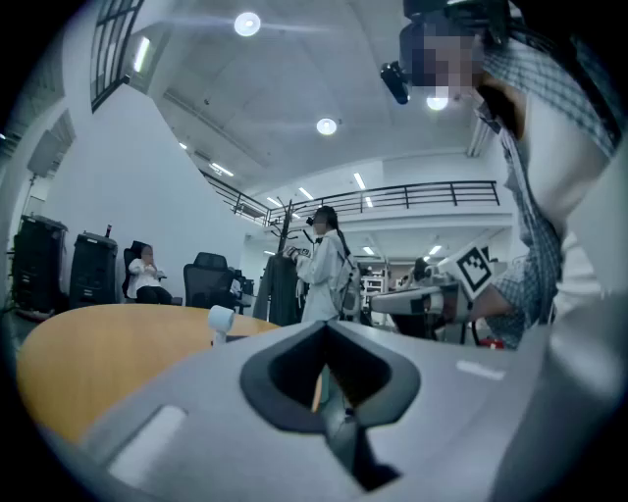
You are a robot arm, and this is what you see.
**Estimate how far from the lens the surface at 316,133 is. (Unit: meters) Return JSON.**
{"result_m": 3.49}

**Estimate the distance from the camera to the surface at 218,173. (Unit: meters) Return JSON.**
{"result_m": 4.76}

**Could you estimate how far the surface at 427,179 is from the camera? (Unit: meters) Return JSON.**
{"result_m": 3.01}

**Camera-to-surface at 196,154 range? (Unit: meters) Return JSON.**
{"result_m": 3.72}

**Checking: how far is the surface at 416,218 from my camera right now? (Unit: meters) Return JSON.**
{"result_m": 2.87}

